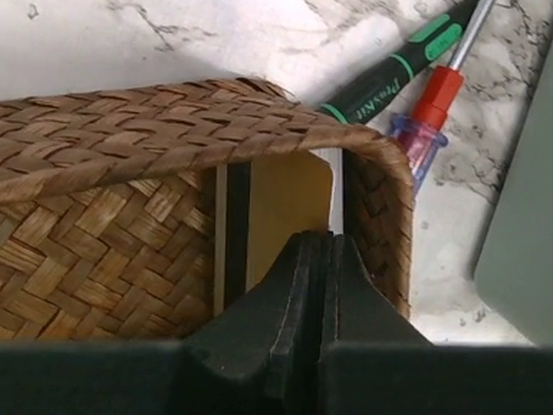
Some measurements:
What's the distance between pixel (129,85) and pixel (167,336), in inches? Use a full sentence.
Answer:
The distance from pixel (129,85) to pixel (167,336) is 3.6 in.
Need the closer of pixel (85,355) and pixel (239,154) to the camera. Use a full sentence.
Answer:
In this photo, of pixel (85,355) and pixel (239,154), the one closer to the camera is pixel (85,355).
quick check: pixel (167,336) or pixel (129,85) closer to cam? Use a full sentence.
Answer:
Of pixel (167,336) and pixel (129,85), nearest the camera position is pixel (129,85).
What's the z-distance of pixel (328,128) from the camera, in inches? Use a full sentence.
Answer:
From the lens, pixel (328,128) is about 5.2 in away.
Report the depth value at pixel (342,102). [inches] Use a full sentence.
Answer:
Measured from the camera, pixel (342,102) is 7.9 in away.
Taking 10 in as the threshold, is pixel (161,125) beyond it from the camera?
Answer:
no
